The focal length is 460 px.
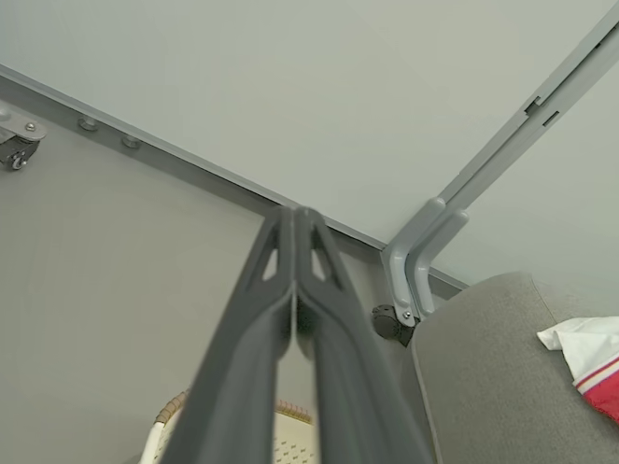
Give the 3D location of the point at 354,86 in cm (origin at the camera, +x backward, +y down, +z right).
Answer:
(-78.4, -25.3, 7.8)

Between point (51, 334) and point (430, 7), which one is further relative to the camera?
point (430, 7)

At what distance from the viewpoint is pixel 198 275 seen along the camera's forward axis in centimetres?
76.2

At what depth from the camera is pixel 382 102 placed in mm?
807

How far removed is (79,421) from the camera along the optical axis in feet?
1.708

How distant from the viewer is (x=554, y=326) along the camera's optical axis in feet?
1.973

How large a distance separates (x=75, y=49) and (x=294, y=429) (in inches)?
26.06

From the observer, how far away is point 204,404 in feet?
0.204

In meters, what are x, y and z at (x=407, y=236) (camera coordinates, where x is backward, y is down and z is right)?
(-0.991, 0.008, 0.207)

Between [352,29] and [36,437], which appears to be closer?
[36,437]

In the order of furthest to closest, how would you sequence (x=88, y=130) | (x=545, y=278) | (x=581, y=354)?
(x=545, y=278), (x=88, y=130), (x=581, y=354)

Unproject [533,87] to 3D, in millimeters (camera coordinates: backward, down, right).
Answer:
(-810, -256, 395)

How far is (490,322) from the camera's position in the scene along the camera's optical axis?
0.652 meters

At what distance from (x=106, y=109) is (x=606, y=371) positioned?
0.817 meters

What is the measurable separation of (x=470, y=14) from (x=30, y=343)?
2.592 ft

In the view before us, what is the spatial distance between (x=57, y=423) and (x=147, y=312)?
19.2 cm

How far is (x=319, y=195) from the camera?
927 mm

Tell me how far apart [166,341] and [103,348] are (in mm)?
90

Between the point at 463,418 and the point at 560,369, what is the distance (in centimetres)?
13.6

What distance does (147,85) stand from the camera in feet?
2.478

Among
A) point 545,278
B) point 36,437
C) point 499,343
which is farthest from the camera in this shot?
point 545,278

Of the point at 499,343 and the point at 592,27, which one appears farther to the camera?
the point at 592,27

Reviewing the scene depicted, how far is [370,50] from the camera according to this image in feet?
2.451
